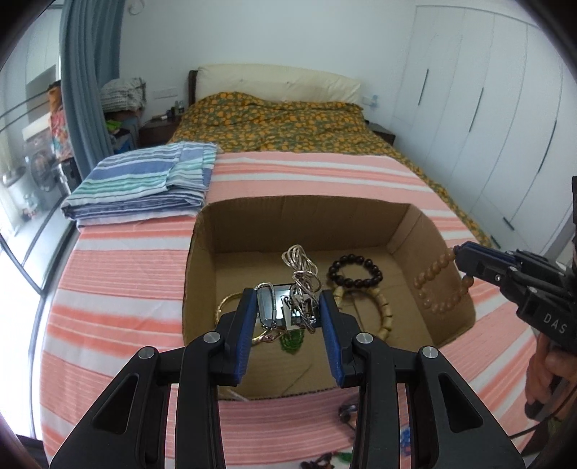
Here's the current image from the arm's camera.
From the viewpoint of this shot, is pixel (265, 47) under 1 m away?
No.
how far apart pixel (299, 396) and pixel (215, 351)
0.166 m.
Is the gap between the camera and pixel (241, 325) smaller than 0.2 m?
Yes.
